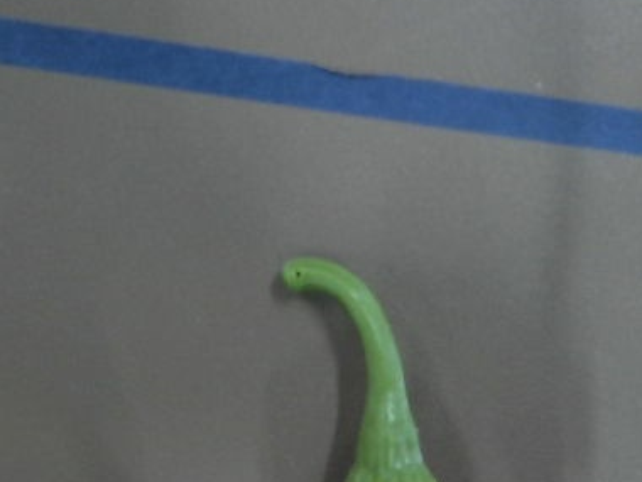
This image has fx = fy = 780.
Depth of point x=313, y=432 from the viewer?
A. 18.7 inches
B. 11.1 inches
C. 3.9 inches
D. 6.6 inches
D
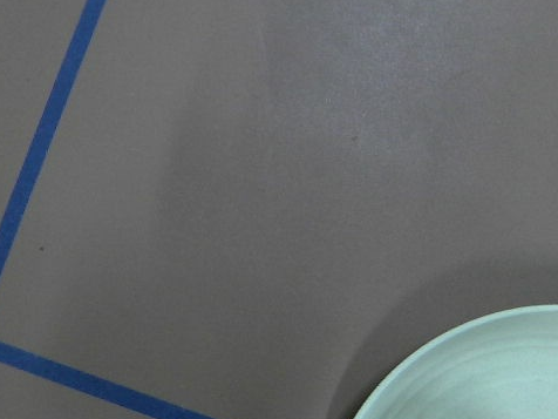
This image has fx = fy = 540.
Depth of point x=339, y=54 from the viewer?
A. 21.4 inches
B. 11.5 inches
B
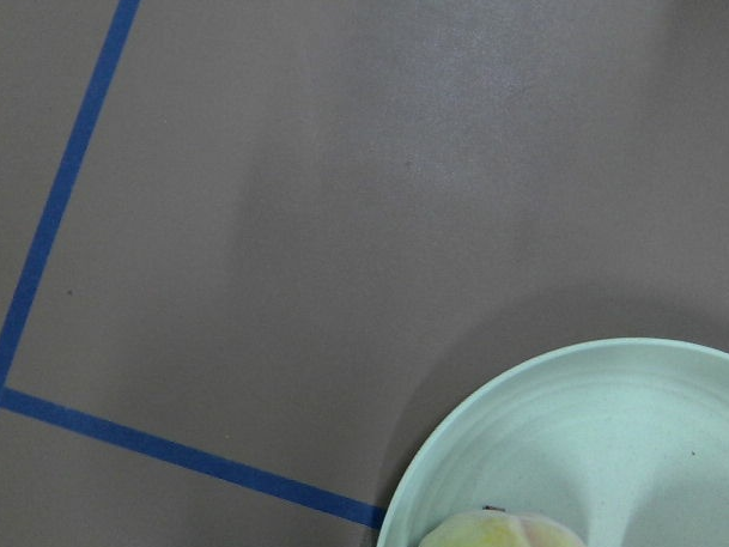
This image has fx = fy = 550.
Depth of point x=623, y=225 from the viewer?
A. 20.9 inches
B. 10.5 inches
B
